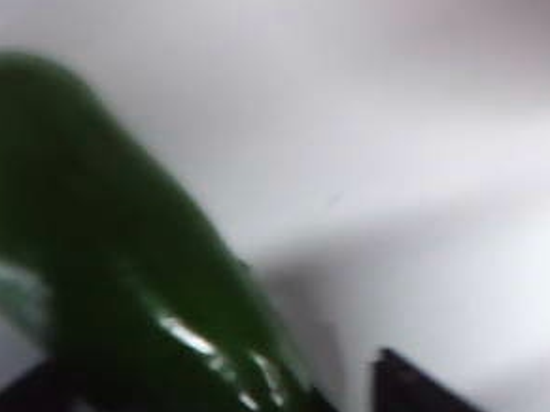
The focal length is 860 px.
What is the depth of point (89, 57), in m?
0.134
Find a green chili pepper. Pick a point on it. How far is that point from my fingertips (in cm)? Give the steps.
Where the fingertips would meet: at (222, 380), depth ≈ 13.3 cm
Green chili pepper: at (116, 282), depth ≈ 10.6 cm
Ahead = object depth - fingertip depth = 10.6 - 13.3 = -2.7 cm
Right of the fingertips ≈ -1.3 cm
Down from the fingertips ≈ -1.8 cm
Straight-line distance = sqrt(ahead^2 + right^2 + down^2) = sqrt((-2.7)^2 + (-1.3)^2 + (-1.8)^2) = 3.5 cm
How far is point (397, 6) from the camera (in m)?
0.145
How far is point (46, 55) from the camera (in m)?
0.133
